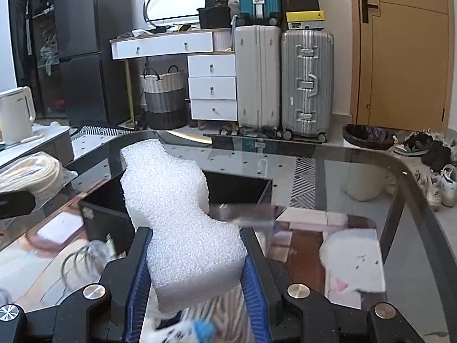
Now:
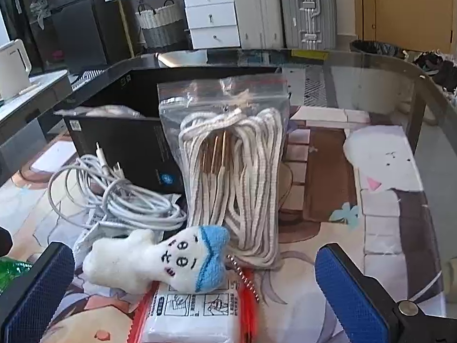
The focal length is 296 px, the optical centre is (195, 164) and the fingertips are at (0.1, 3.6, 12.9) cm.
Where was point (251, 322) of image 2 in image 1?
out of view
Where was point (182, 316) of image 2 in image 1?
out of view
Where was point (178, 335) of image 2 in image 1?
out of view
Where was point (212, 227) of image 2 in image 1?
[203, 323]
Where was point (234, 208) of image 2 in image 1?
[221, 308]
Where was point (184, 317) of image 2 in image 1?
out of view
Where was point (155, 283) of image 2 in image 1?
out of view
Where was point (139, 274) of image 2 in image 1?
out of view
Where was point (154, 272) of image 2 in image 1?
out of view
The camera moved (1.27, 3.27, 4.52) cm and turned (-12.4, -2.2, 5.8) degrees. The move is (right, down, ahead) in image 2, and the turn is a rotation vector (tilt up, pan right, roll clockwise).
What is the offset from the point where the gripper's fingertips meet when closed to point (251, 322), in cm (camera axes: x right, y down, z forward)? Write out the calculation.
In image 1: out of view, so can't triangulate
Depth by eye ≈ 13.7 cm
Right of the camera ≈ 2.9 cm
Down from the camera ≈ 8.2 cm
Offset = (right, down, depth) - fingertips = (2.9, 8.2, 13.7) - (0.1, 3.6, 12.9) = (2.8, 4.6, 0.8) cm
Between the fingers? no
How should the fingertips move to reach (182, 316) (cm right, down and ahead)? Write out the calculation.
In image 1: out of view, so can't triangulate
Depth by eye ≈ 13.7 cm
Right of the camera ≈ -0.7 cm
Down from the camera ≈ 7.7 cm
Offset = (right, down, depth) - fingertips = (-0.7, 7.7, 13.7) - (0.1, 3.6, 12.9) = (-0.8, 4.1, 0.8) cm
Between the fingers? no
